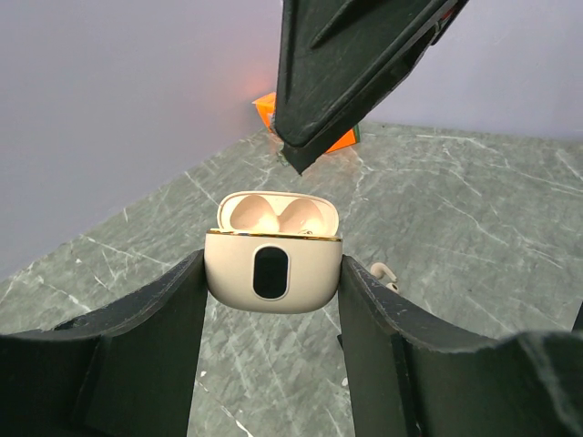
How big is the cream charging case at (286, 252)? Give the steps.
Physical size ~ 5.1 cm
Edge pixels: (205, 247), (341, 257)
Size in the image = sqrt((341 - 205)**2 + (257 - 247)**2) = 136 px
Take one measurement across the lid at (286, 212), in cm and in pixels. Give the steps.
Physical size ~ 4.5 cm
Edge pixels: (219, 209), (337, 215)
Size in the image = sqrt((337 - 219)**2 + (215 - 209)**2) = 118 px
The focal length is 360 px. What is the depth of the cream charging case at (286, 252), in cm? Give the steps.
Distance = focal length * physical size / size in the image = 360 * 5.1 / 136 = 13.5 cm
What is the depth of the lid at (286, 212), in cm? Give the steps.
Distance = focal length * physical size / size in the image = 360 * 4.5 / 118 = 13.7 cm
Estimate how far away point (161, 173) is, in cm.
75.0
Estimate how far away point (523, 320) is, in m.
0.32
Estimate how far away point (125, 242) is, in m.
0.60
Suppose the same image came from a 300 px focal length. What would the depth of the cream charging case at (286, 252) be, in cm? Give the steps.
Distance = focal length * physical size / size in the image = 300 * 5.1 / 136 = 11.2 cm
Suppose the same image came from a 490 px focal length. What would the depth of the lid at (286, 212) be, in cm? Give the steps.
Distance = focal length * physical size / size in the image = 490 * 4.5 / 118 = 18.7 cm
